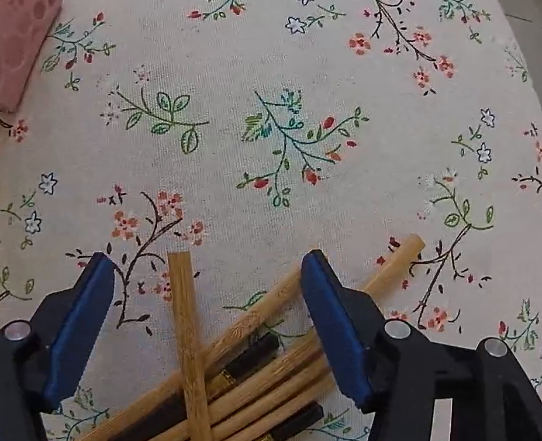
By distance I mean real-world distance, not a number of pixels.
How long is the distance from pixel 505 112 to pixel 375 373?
147mm

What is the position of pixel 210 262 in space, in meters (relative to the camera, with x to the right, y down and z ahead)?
(-0.022, 0.016, 0.133)

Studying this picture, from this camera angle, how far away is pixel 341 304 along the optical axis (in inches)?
3.66

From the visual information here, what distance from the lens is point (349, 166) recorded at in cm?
13.9

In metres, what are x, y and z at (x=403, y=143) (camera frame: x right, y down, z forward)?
(0.056, -0.030, 0.142)

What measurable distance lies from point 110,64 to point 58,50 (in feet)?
0.105

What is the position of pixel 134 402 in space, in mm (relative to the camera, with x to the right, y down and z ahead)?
(-50, 75, 123)

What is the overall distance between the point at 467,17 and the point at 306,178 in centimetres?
13.2

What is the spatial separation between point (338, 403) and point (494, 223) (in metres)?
0.101

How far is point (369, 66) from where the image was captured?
14.3cm

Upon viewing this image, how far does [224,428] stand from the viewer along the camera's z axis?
0.402ft

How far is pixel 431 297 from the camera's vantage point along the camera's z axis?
0.138m

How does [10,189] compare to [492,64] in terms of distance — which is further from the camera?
[492,64]

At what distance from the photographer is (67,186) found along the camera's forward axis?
13.0cm

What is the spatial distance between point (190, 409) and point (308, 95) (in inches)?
5.15

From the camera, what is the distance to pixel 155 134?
134 millimetres

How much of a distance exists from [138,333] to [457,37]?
20.0 centimetres

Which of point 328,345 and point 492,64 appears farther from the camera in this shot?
point 492,64

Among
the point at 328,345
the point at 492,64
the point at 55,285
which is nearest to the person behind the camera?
the point at 328,345

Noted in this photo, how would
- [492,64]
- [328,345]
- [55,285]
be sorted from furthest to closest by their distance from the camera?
[492,64] > [55,285] > [328,345]

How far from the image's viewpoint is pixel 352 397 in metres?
0.074

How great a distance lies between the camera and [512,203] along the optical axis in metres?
0.144

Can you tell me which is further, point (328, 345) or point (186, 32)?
point (186, 32)
